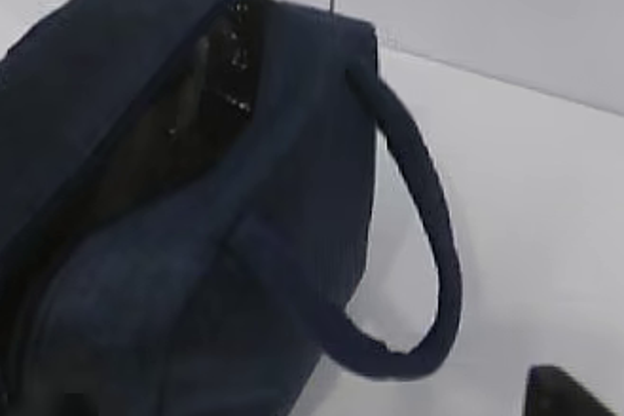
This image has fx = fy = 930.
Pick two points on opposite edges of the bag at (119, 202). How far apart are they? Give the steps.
Physical span ≈ 18.4 cm
Edge pixels: (6, 56), (283, 415)
Span in pixels = √((283 - 6)² + (415 - 56)²) = 453 px
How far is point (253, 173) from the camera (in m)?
0.322
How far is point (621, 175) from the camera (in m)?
0.609
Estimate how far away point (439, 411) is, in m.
0.475
